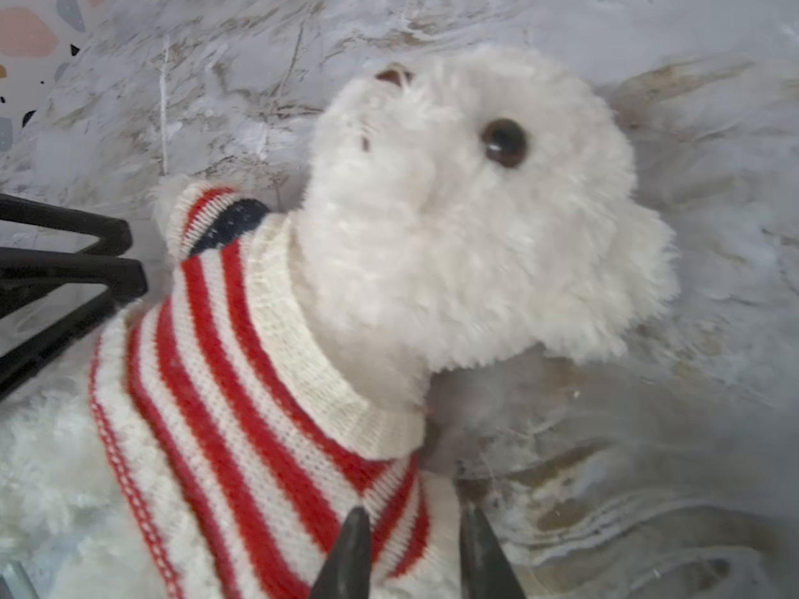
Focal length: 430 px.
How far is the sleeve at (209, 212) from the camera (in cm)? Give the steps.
True size ≈ 4.1 cm
Endpoints: (165, 238), (242, 194)
Size in pixels = √((242 − 165)² + (238 − 194)²) = 89 px
Depth = focal length × true size / size in pixels = 430 × 4.1 / 89 = 19.8 cm
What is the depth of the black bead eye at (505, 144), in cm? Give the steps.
True size ≈ 1.5 cm
Endpoints: (499, 119), (511, 168)
Size in pixels = √((511 − 499)² + (168 − 119)²) = 50 px
Depth = focal length × true size / size in pixels = 430 × 1.5 / 50 = 12.9 cm
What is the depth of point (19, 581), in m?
0.256
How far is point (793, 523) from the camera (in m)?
0.143
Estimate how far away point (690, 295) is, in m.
0.179
